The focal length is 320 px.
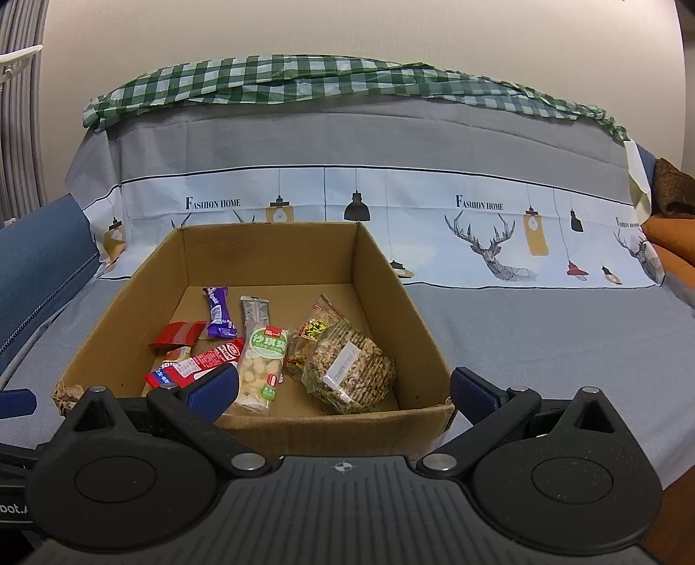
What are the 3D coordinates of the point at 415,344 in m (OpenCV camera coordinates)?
(0.059, 0.044, 0.264)

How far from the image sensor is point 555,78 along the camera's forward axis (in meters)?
0.742

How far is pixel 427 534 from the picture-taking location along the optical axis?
0.126ft

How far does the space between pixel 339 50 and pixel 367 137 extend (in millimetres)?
310

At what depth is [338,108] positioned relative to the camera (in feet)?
2.077

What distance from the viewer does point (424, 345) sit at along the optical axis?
0.807ft

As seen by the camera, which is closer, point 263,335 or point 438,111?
point 263,335

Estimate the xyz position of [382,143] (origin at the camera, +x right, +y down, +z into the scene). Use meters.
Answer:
(0.084, -0.329, 0.666)

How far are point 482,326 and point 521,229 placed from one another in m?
0.376

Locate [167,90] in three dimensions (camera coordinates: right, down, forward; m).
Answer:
(-0.402, -0.459, 0.555)

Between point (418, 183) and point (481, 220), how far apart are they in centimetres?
17.0

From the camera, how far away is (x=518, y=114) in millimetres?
673

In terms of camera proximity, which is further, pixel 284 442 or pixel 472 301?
pixel 472 301

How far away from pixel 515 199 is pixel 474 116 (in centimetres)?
23.0

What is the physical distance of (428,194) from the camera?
2.273 feet

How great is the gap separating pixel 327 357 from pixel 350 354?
2.2 cm

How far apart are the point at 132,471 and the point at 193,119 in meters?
0.753

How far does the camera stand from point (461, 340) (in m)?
0.442

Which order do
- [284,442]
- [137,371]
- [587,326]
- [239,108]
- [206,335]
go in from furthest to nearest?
1. [239,108]
2. [587,326]
3. [206,335]
4. [137,371]
5. [284,442]

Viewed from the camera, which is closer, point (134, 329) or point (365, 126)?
point (134, 329)

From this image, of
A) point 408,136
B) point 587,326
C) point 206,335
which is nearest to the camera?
point 206,335

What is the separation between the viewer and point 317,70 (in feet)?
1.982

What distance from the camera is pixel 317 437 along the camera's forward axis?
0.575 ft
